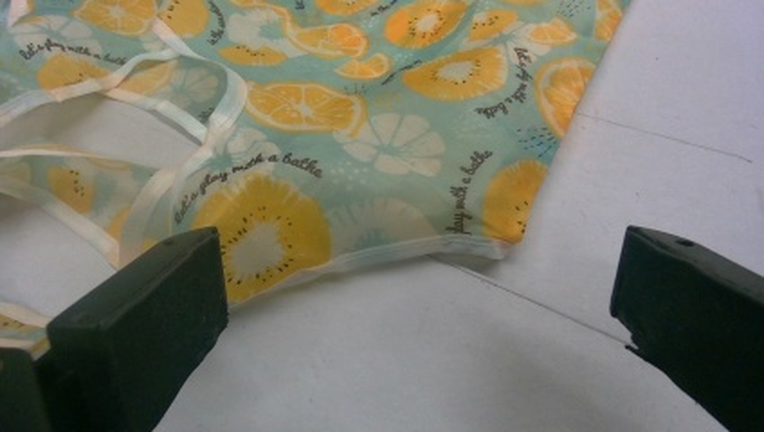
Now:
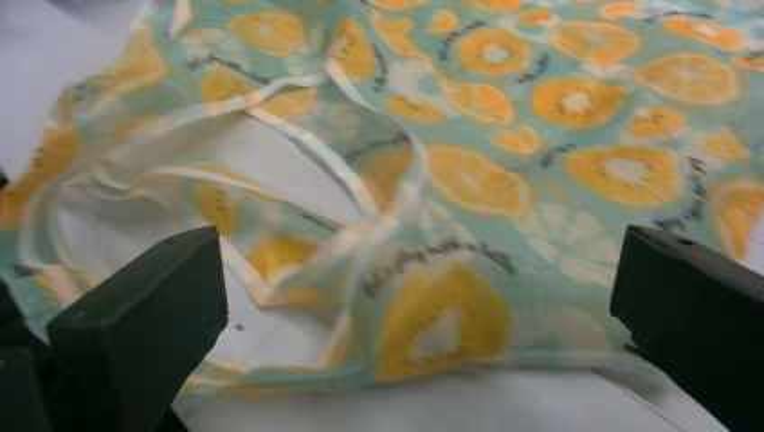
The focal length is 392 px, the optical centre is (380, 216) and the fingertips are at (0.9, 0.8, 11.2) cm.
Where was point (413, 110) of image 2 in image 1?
[252, 56]
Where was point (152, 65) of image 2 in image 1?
out of view
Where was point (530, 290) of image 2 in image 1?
[340, 189]
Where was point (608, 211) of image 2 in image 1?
[433, 109]
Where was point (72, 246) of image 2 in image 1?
out of view
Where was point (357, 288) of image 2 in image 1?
[173, 220]
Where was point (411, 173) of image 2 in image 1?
[223, 105]
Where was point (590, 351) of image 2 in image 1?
[418, 239]
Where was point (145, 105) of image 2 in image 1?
out of view
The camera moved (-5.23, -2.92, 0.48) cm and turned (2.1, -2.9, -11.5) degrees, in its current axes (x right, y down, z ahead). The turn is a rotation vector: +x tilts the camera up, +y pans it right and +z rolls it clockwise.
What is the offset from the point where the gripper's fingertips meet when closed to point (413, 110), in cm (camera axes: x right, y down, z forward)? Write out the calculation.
In image 1: (252, 56)
Lens distortion: small
Without the rotation = (252, 56) rotated by (-2.1, 2.9, 11.5) degrees = (307, 55)
Disparity in x = 307 - 413 = -106 px
Pixels from centre = 307 - 380 = -73 px
Depth = (focal length · move right - pixels from centre · move ahead) / disparity = (392 · (-5.23) - (-73) · 0.48) / (-106) = (-2050.16 - (-35.04)) / (-106) = -2015.12 / (-106) = 19.0 cm
Right of the camera = (x - centre x) · depth / focal length = (413 - 380) · 19.0 / 392 = 1.6 cm
Down from the camera = (y - centre y) · depth / focal length = (110 - 216) · 19.0 / 392 = -5.1 cm
Offset = (right, down, depth) - fingertips = (1.6, -5.1, 19.0) - (0.9, 0.8, 11.2) = (0.7, -5.9, 7.8) cm
Between the fingers? no
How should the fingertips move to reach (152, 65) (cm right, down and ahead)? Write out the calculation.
In image 1: out of view, so can't triangulate
Depth ≈ 18.8 cm
Right of the camera = (x - centre x) · depth / focal length = (152 - 380) · 18.8 / 392 = -10.9 cm
Down from the camera = (y - centre y) · depth / focal length = (65 - 216) · 18.8 / 392 = -7.2 cm
Offset = (right, down, depth) - fingertips = (-10.9, -7.2, 18.8) - (0.9, 0.8, 11.2) = (-11.8, -8.0, 7.6) cm
Between the fingers? no
